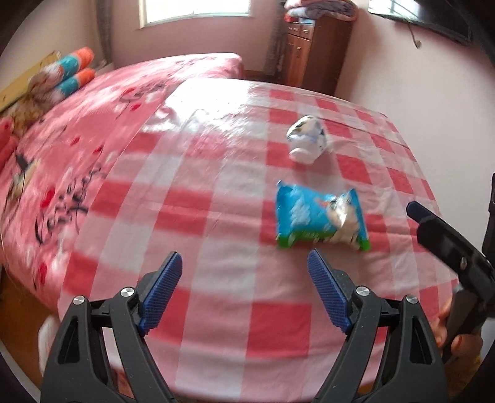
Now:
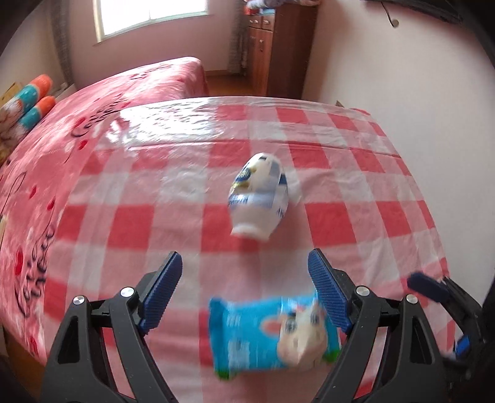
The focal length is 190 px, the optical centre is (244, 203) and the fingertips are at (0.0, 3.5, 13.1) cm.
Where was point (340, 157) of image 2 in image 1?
[361, 135]
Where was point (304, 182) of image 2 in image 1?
[336, 142]
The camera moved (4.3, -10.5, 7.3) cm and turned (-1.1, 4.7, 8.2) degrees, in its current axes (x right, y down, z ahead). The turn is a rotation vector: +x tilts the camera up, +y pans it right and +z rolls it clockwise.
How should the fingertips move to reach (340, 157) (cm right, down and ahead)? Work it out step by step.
Same point in image 1: (361, 135)
Lens distortion: too large to triangulate
Depth: about 26.5 cm
Right of the camera: about 14.9 cm
Down from the camera: about -7.1 cm
From the fingertips = (right, down, depth) - fingertips = (14.9, -7.1, 26.5) - (0.0, 3.5, 13.1) = (14.9, -10.6, 13.4) cm
Between the fingers? no
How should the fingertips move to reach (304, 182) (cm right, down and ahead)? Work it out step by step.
Same point in image 1: (336, 142)
Lens distortion: too large to triangulate
Depth: about 23.2 cm
Right of the camera: about 7.5 cm
Down from the camera: about -2.6 cm
From the fingertips = (right, down, depth) - fingertips = (7.5, -2.6, 23.2) - (0.0, 3.5, 13.1) = (7.5, -6.1, 10.1) cm
Between the fingers? no
